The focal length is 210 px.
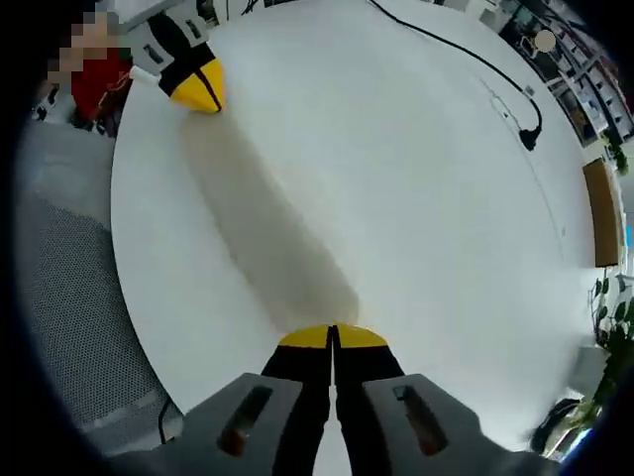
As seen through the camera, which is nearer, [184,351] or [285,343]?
[285,343]

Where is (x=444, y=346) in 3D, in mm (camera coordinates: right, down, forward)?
(108, 105, 150)

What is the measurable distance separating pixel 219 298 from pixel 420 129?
0.249m

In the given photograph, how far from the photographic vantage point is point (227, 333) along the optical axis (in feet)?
0.483

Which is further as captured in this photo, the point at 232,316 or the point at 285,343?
the point at 232,316

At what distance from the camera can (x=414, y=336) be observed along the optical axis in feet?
0.498

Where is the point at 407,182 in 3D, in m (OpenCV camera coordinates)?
(0.071, -0.044, 0.173)

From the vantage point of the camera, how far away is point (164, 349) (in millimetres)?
139

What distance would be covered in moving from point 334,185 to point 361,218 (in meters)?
0.035

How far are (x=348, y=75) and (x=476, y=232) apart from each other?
0.221 metres

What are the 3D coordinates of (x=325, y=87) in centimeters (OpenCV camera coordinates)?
(-0.2, -15.7, 18.8)

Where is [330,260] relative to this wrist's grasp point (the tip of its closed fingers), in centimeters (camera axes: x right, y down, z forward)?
(-0.9, -3.4, 3.3)

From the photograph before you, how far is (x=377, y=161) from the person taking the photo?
175mm

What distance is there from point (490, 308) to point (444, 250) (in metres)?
0.091

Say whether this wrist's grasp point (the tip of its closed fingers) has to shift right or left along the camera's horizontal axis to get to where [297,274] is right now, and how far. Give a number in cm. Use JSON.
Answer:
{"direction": "left", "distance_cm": 3.4}

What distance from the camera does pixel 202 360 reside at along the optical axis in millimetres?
141

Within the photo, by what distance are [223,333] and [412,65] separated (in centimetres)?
38.1

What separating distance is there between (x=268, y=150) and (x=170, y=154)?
121 mm

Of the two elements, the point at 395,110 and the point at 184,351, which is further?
the point at 395,110

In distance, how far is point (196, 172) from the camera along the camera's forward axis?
0.169 metres

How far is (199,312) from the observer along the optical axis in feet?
0.488

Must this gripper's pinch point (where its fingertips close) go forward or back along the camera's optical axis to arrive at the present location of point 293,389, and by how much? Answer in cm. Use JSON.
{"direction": "back", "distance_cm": 7.6}

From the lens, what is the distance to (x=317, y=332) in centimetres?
9.6

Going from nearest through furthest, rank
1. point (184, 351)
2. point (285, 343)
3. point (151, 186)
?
1. point (285, 343)
2. point (184, 351)
3. point (151, 186)

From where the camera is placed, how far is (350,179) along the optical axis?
0.563 feet

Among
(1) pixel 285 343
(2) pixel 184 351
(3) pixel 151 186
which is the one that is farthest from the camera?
(3) pixel 151 186

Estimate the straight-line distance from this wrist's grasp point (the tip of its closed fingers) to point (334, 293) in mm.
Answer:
31
